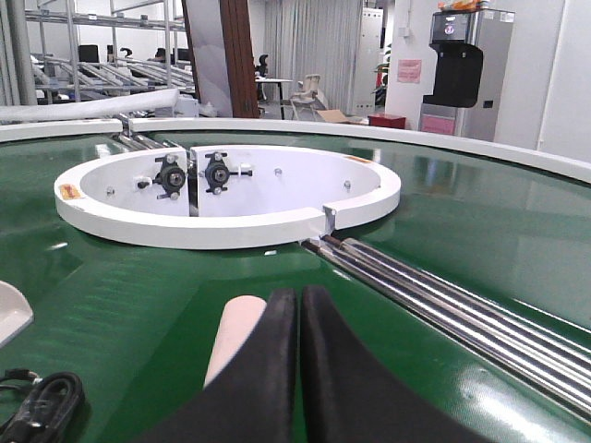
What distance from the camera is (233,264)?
1.946ft

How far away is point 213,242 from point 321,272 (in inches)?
6.05

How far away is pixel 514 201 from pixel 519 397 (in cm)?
62.1

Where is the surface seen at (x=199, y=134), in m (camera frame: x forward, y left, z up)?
(1.578, 0.339, 0.246)

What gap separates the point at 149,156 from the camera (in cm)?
102.9

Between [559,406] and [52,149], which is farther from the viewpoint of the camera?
[52,149]

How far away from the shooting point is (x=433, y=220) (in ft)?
2.640

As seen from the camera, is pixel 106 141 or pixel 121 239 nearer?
pixel 121 239

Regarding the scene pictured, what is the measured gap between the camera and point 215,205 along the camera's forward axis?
3.794 feet

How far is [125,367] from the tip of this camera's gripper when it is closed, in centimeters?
33.1

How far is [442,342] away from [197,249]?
337 mm

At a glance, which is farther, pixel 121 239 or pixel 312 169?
pixel 312 169

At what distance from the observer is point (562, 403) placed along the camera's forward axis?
37.7 centimetres

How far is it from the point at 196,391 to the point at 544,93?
3419 millimetres

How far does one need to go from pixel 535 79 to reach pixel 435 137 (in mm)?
2170

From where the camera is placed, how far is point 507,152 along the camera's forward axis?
1.316m

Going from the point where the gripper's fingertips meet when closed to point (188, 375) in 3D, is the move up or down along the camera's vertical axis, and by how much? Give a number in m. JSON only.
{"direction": "down", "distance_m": 0.118}

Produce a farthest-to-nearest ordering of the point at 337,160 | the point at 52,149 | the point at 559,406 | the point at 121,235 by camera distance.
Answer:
1. the point at 52,149
2. the point at 337,160
3. the point at 121,235
4. the point at 559,406

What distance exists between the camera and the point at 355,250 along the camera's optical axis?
25.69 inches

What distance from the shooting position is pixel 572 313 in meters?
0.516

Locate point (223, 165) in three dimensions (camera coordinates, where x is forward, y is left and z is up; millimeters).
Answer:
(1127, 183, 99)

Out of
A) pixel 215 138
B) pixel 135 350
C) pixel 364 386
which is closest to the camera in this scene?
pixel 364 386

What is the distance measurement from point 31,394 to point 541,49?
11.700ft

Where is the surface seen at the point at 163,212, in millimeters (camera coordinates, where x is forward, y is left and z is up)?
(1063, 310, -17)

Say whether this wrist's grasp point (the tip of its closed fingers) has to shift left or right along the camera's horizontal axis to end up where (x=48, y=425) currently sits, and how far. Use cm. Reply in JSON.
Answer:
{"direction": "left", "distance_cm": 17.4}

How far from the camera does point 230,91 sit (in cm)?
206.8

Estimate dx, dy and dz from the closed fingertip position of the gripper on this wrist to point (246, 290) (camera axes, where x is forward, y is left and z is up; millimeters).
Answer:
(414, 60, -69)
